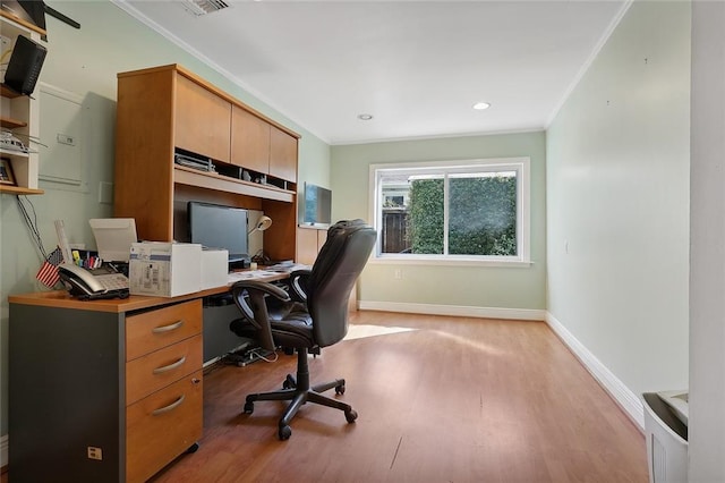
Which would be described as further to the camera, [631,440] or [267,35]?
[267,35]

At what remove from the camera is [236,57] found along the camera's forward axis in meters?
2.60

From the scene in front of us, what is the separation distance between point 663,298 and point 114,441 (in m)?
2.44

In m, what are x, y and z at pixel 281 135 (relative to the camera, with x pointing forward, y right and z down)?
(2.99, -0.70, -0.92)

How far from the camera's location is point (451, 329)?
3852mm

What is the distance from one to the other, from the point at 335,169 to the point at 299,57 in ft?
8.03

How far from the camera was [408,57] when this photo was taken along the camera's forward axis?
8.46 ft

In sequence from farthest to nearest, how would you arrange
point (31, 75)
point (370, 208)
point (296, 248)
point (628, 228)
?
point (370, 208), point (296, 248), point (628, 228), point (31, 75)

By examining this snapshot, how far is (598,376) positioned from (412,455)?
165 cm

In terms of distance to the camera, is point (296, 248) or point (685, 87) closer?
point (685, 87)

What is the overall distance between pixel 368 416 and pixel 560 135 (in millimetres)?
3281

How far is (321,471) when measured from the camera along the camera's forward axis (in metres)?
1.50

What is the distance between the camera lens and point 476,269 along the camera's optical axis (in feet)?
14.7

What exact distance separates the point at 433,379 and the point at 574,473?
108 cm

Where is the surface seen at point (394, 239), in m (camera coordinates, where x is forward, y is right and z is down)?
(4.98, 0.47, -0.02)

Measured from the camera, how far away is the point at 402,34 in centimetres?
229

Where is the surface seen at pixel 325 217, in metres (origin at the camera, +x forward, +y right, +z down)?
(4.36, -0.47, -0.31)

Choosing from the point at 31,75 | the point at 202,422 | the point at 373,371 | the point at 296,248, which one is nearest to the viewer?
the point at 31,75

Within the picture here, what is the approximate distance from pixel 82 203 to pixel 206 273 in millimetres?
785

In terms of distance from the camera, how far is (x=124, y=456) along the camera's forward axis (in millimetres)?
1275

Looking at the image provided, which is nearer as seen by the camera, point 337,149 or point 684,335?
point 684,335

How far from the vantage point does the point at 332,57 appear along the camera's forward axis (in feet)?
8.49

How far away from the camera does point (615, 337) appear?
220 centimetres
